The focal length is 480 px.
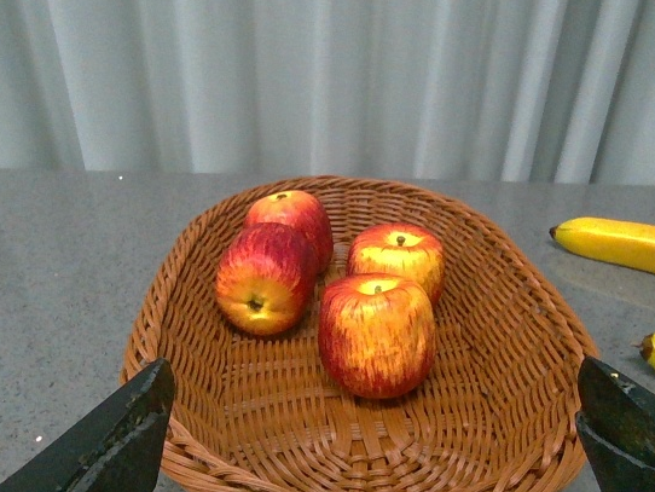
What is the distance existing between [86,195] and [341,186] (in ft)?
1.105

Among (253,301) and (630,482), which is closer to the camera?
(630,482)

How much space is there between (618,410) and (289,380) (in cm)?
23.1

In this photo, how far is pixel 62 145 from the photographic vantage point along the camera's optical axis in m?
0.694

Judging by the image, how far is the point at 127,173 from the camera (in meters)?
0.654

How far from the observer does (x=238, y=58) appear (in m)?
0.620

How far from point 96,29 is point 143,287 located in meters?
0.374

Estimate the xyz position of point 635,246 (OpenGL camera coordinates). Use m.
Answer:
(0.280, 0.000, -0.438)

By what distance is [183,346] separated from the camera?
271mm

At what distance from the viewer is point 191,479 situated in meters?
0.169

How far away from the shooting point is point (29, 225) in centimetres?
50.8

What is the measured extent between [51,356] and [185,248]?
0.119 m

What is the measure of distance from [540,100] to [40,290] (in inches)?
23.52

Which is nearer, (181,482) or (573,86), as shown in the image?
(181,482)

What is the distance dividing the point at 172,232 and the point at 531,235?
1.234 feet

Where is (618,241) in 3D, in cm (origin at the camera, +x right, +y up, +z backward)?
(26.8, 0.4, -44.4)

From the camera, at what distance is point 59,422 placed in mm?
274

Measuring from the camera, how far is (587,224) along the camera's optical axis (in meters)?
0.463

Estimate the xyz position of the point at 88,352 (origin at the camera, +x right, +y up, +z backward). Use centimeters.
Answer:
(-16.6, -7.4, -33.0)

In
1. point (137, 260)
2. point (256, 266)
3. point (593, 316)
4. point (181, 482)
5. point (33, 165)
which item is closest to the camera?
point (181, 482)

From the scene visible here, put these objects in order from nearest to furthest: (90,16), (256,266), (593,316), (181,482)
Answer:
(181,482) < (256,266) < (593,316) < (90,16)

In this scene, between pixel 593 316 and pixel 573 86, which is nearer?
pixel 593 316

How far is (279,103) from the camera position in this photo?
657 mm
